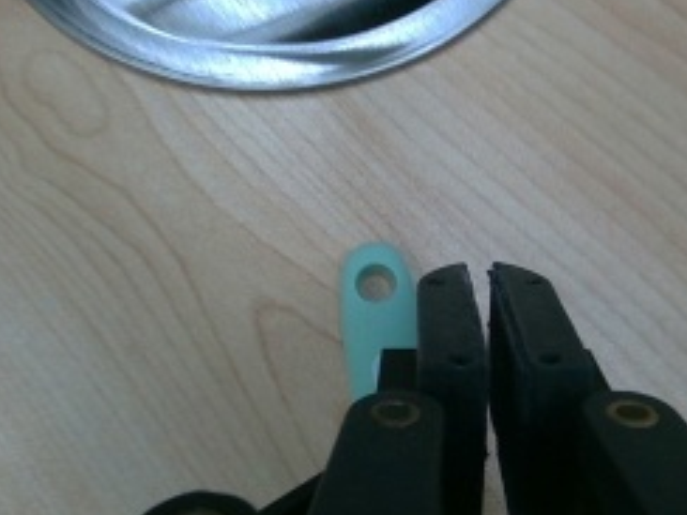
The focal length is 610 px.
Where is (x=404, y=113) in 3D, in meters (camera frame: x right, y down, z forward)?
(0.014, -0.032, 0.137)

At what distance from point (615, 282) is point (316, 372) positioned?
0.215 ft

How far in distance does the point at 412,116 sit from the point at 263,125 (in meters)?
0.03

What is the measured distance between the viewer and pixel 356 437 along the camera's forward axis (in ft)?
0.21

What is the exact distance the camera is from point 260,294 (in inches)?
5.14

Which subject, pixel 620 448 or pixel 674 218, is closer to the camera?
pixel 620 448

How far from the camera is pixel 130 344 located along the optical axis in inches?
5.13

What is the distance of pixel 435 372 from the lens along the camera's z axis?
2.90 inches

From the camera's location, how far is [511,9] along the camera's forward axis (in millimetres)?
141

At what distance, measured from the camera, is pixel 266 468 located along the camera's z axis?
12.2 cm

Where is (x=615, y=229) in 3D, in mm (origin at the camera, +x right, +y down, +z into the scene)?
(59, -6, 126)

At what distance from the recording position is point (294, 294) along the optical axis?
0.13 m

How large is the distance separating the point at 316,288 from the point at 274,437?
0.03 m

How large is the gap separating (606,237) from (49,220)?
11.9cm

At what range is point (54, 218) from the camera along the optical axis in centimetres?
13.8

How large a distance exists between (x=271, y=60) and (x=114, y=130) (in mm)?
37

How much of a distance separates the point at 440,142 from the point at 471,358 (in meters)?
0.07

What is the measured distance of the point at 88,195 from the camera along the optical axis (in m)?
0.14

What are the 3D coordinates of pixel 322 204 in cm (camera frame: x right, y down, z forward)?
(-0.4, -1.1, 13.4)

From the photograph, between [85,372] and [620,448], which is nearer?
[620,448]
